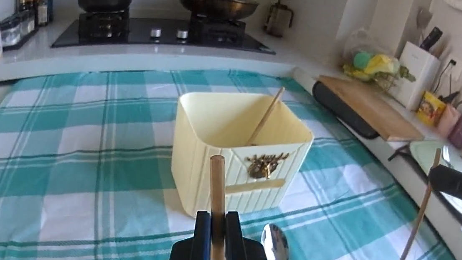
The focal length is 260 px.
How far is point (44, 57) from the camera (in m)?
0.549
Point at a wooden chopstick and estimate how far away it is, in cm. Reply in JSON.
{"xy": [216, 178], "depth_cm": 13.6}
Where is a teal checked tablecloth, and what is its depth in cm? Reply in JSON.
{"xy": [71, 169], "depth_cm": 36.0}
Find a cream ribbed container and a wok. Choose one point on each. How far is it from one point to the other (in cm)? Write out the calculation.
Cream ribbed container: pixel (201, 153), depth ≈ 27.6 cm
Wok: pixel (217, 0), depth ≈ 75.9 cm
Difference in the image plane ≈ 51.2 cm
Depth difference = 75.9 - 27.6 = 48.3 cm
Distance = √(difference in the image plane² + depth difference²) = √(51.2² + 48.3²) = 70.4 cm
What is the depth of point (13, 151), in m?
0.357
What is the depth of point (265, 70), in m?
0.791
